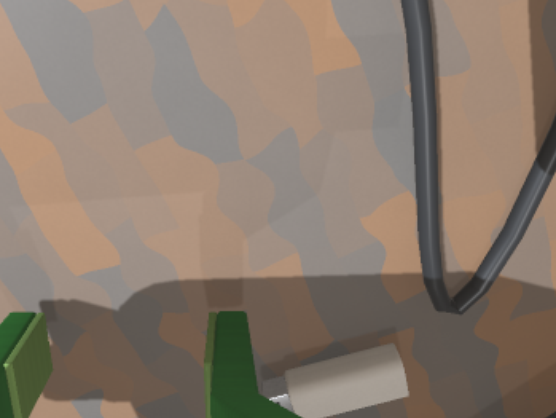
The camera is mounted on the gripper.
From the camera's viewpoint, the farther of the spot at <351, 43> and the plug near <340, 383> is the plug near <340, 383>.
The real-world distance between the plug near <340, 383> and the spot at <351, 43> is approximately 8.6 cm.
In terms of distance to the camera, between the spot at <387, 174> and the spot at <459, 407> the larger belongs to the spot at <459, 407>.
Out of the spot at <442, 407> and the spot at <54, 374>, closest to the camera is the spot at <54, 374>.
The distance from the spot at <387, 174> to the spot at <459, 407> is 8.6 cm.
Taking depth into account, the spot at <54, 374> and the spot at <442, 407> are 11.2 cm apart.
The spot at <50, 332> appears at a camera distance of 13.1 cm.
